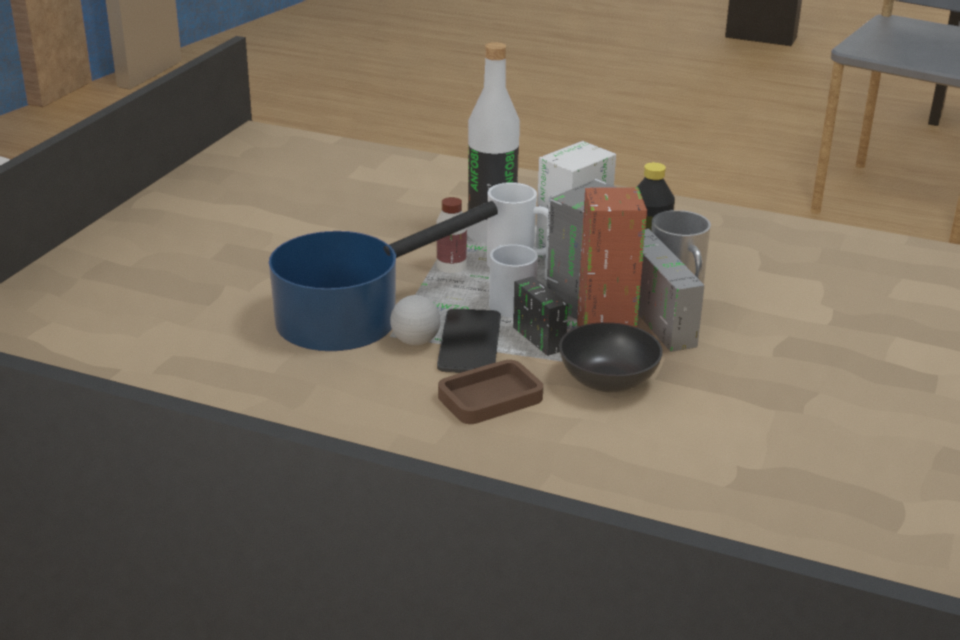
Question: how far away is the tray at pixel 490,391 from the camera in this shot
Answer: 1.65 meters

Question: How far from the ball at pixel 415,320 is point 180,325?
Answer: 0.33 meters

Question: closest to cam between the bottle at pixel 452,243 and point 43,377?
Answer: point 43,377

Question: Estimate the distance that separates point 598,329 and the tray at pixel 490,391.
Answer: 0.17 meters

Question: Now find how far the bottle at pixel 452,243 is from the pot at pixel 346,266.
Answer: 0.16 meters

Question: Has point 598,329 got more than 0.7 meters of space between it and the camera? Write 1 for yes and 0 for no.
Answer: 1

